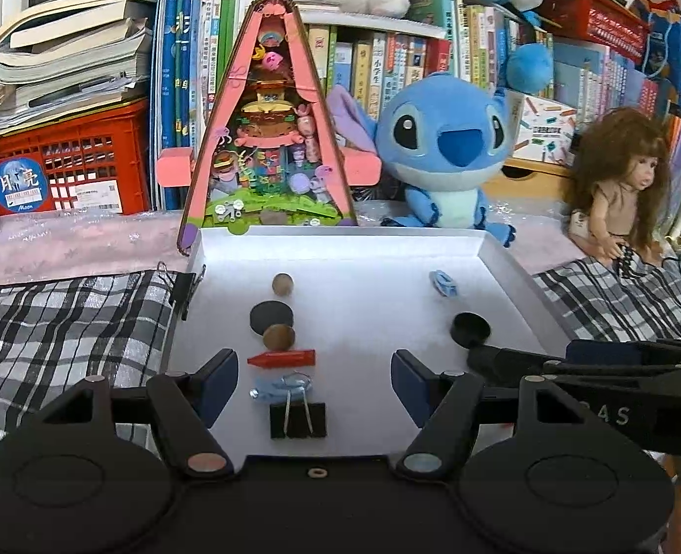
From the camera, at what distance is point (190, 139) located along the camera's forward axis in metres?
0.374

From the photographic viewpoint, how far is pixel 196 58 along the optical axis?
1.064 feet

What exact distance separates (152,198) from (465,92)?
375 mm

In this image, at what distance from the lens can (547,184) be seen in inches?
19.58

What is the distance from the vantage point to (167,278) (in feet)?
0.958

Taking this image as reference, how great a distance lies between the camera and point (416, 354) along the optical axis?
26.7 cm

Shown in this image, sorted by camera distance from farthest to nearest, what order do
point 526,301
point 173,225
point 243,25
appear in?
1. point 173,225
2. point 526,301
3. point 243,25

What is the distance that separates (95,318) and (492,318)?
336 mm

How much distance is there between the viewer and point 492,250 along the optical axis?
36.8cm

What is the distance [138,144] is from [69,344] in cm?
24.3

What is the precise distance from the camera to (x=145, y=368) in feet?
0.704

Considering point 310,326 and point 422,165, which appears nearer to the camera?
point 310,326

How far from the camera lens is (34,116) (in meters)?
0.267

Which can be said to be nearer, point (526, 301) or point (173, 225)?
point (526, 301)

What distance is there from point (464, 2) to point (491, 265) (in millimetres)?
375

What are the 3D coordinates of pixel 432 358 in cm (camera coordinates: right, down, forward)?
(6.9, 6.1, 26.5)

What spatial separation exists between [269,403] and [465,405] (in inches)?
6.12

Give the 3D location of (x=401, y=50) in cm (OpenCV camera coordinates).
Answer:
(8.2, -28.6, 39.9)

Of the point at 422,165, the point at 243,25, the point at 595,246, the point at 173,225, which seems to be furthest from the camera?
the point at 595,246

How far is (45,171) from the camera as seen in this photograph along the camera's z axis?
1.076 feet

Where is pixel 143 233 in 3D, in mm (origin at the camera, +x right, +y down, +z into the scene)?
(-212, -46, 356)

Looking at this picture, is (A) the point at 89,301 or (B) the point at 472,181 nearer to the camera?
(A) the point at 89,301

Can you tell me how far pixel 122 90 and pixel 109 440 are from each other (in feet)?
1.204
